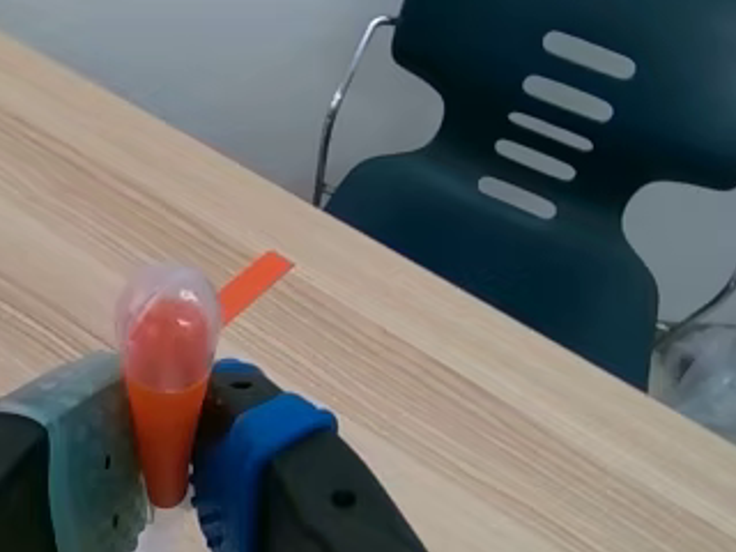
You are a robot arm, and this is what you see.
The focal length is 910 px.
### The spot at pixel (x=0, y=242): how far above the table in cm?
0.0 cm.

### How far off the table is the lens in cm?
36.3 cm.

